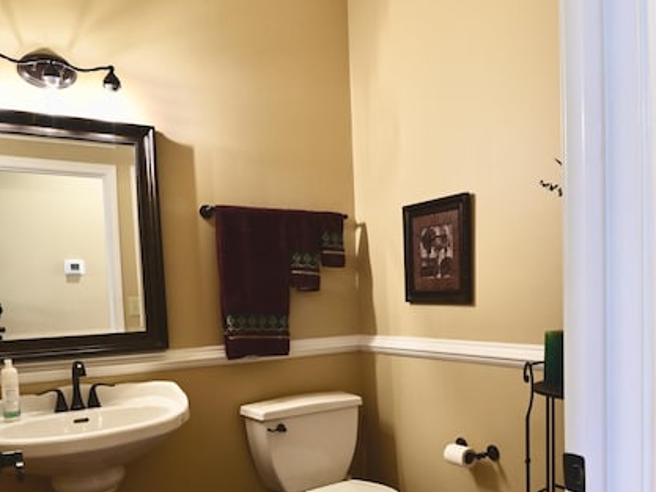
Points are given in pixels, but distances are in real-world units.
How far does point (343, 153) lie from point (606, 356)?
1918 mm

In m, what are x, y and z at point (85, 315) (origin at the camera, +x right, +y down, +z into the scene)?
(-0.96, 0.27, 1.80)

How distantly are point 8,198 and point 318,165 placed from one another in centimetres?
137

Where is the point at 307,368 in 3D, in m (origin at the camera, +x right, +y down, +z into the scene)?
(-0.11, 0.60, 2.31)

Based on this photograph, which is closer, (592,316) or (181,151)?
(592,316)

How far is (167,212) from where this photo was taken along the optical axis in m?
2.01

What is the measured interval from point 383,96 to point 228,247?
40.4 inches

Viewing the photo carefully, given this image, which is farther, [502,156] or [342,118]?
[342,118]

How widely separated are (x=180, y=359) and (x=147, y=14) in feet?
4.75

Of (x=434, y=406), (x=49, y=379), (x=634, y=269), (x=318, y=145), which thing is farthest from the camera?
(x=318, y=145)

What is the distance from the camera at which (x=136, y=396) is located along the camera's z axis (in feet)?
5.91

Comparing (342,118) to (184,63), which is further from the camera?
(342,118)

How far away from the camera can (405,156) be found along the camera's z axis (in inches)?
88.4

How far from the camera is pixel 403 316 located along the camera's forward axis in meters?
2.24

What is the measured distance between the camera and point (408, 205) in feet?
7.27

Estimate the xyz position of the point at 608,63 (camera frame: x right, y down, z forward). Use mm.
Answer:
(411, -267, 791)

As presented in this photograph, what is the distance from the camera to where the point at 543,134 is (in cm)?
172

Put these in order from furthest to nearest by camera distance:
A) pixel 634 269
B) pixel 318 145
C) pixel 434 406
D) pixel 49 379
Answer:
pixel 318 145
pixel 434 406
pixel 49 379
pixel 634 269

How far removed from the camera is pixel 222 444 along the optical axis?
2030 millimetres

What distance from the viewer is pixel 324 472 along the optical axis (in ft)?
6.82

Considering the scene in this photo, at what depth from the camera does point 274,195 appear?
230 cm

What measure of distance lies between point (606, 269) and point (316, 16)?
214 centimetres

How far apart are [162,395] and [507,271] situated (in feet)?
4.56
